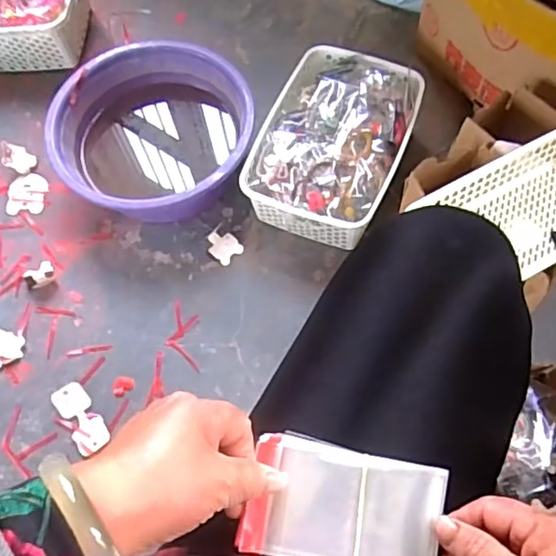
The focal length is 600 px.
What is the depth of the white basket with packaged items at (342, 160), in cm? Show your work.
Endpoints: (372, 55), (291, 234)
Real size ≈ 29.4 cm
Apparent size = √((372 − 291)² + (234 − 55)²) = 196 px
Distance = focal length × real size / apparent size = 600 × 29.4 / 196 = 90.0 cm
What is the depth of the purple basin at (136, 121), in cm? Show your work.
Endpoints: (44, 128), (253, 128)
Real size ≈ 31.5 cm
Apparent size = 253 − 44 = 209 px
Distance = focal length × real size / apparent size = 600 × 31.5 / 209 = 90.4 cm
